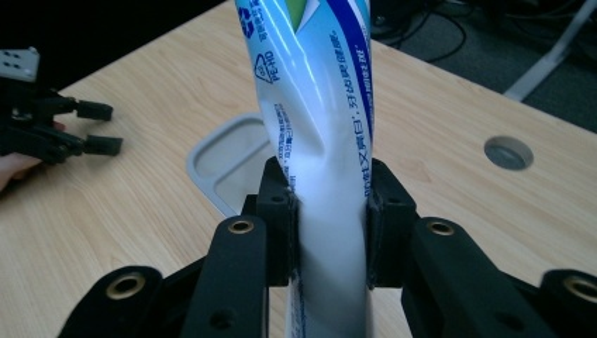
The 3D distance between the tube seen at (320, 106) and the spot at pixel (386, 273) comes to 48 mm.
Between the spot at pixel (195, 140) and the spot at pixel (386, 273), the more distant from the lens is the spot at pixel (195, 140).
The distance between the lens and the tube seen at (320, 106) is 78 mm.
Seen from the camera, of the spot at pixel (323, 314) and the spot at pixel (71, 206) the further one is the spot at pixel (71, 206).
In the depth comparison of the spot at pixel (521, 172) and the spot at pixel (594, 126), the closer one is the spot at pixel (521, 172).
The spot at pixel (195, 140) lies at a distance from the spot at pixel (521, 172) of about 377 mm.
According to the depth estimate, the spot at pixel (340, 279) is 82 mm from the camera.
